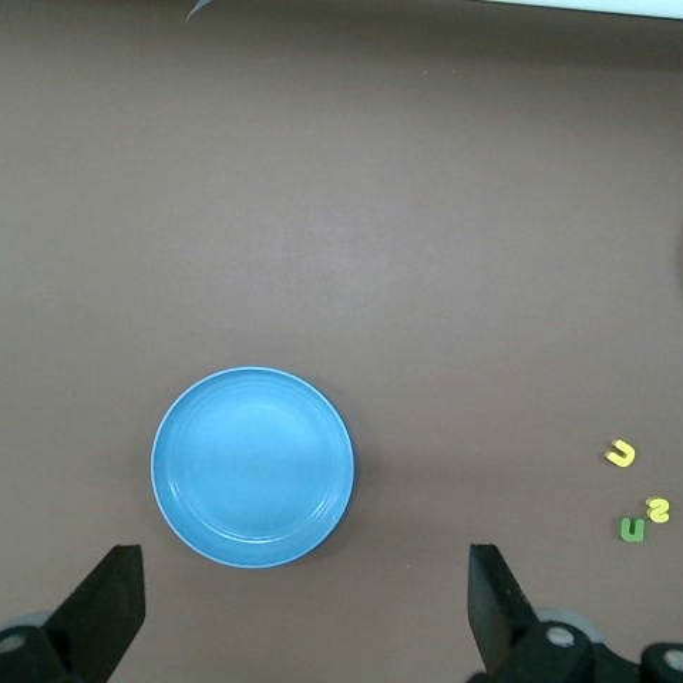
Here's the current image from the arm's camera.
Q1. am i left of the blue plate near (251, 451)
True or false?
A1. false

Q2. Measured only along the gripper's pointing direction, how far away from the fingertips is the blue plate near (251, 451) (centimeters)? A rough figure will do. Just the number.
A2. 39

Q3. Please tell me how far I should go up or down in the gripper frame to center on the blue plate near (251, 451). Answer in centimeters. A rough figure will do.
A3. down 8

